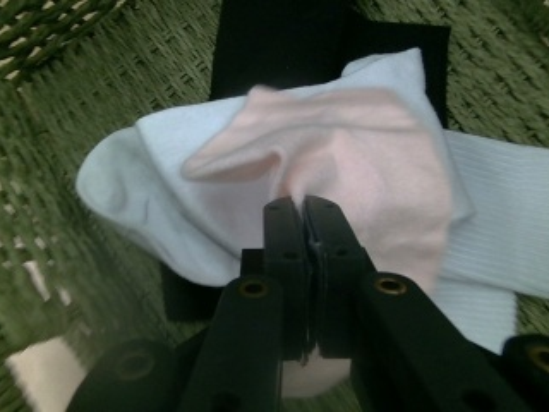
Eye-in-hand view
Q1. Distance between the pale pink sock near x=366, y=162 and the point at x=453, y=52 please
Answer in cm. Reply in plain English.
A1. distance from the pale pink sock near x=366, y=162 to the point at x=453, y=52 is roughly 10.1 cm

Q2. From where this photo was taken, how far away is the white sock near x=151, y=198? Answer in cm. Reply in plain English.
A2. Seen from the camera, the white sock near x=151, y=198 lies at a depth of 17.8 cm.

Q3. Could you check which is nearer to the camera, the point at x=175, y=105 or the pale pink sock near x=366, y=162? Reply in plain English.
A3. Between the point at x=175, y=105 and the pale pink sock near x=366, y=162, the one closer to the camera is the pale pink sock near x=366, y=162.

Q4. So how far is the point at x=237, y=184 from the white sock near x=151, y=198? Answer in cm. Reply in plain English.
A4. A string stretched from the point at x=237, y=184 to the white sock near x=151, y=198 would measure 5.4 cm.

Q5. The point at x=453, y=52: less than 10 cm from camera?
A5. No.

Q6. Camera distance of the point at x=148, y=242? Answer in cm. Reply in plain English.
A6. The range from the camera to the point at x=148, y=242 is 17.2 cm.

